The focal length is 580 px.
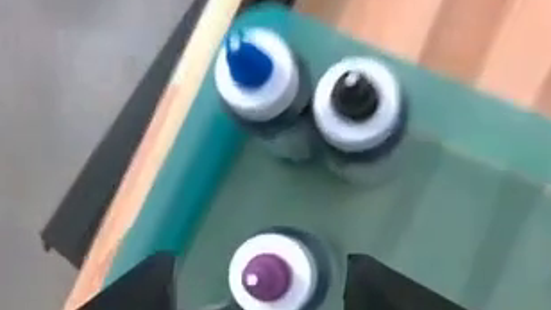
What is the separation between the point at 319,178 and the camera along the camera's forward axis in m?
0.285

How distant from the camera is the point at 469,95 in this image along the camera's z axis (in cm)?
28.0

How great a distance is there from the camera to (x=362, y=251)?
0.277m

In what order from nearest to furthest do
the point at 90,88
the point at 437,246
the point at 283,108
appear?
the point at 283,108, the point at 437,246, the point at 90,88

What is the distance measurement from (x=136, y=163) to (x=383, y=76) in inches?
6.32

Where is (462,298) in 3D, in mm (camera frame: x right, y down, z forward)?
(83, 64, 265)

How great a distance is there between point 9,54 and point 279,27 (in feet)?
3.798

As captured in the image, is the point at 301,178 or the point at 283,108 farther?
the point at 301,178

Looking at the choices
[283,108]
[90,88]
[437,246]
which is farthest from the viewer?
[90,88]

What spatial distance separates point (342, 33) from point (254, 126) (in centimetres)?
10.4

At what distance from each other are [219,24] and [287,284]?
0.162 m

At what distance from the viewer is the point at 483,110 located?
0.277 meters

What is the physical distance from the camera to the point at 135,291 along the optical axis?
83 mm

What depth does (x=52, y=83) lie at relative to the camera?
1237 millimetres

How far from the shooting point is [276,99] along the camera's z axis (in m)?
0.200

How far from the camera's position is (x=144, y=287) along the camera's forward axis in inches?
3.32

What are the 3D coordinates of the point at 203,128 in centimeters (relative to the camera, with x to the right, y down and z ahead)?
(-3.2, -1.2, 25.4)

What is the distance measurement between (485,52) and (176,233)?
0.551 feet

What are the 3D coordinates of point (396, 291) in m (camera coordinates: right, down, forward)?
(0.018, 0.020, 0.088)

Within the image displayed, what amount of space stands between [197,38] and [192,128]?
7.0 cm

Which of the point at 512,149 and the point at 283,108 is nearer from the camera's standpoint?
the point at 283,108

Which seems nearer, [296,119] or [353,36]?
[296,119]

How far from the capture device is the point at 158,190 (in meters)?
0.252
